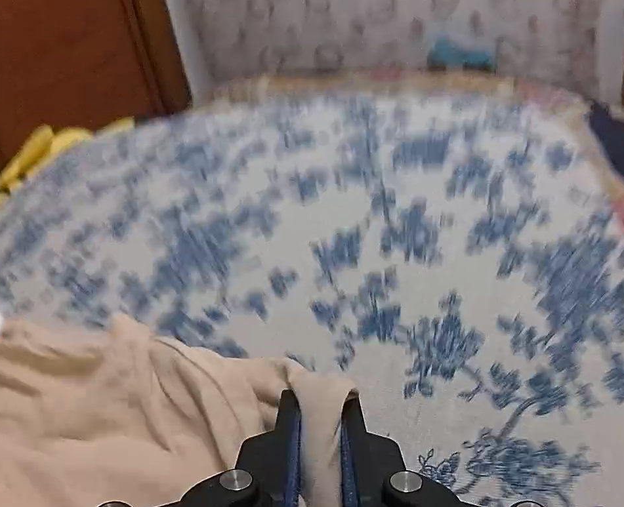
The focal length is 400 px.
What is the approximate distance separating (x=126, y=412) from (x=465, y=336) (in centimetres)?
15.6

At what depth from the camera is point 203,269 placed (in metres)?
0.237

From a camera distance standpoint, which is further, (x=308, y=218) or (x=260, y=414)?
(x=308, y=218)

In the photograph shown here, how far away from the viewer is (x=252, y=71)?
7.191 feet

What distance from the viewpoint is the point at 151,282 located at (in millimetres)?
237

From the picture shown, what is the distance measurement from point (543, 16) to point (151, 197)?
205.1 centimetres

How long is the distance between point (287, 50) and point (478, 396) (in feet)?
7.436

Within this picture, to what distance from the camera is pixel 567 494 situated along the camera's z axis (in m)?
0.105

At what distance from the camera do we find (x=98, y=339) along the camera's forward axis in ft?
0.641

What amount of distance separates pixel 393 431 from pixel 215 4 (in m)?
2.427

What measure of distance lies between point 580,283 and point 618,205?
67.1 centimetres

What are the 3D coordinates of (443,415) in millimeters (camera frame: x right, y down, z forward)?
(51, 62, 142)

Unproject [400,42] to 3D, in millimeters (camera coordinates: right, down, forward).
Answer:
(448, -1105, 1864)

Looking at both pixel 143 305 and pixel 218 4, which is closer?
pixel 143 305

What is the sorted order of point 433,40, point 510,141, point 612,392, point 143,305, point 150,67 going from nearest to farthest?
point 612,392 → point 143,305 → point 510,141 → point 150,67 → point 433,40

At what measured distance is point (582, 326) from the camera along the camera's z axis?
15.9 cm

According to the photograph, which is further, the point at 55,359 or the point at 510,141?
the point at 510,141

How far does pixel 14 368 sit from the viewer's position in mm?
184

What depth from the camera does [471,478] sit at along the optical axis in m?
0.120

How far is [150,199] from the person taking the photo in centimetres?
32.1

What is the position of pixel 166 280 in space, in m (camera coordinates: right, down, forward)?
(-0.089, 0.015, 0.236)

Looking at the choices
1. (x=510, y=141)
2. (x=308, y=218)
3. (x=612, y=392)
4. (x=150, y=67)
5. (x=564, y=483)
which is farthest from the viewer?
(x=150, y=67)

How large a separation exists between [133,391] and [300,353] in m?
0.080
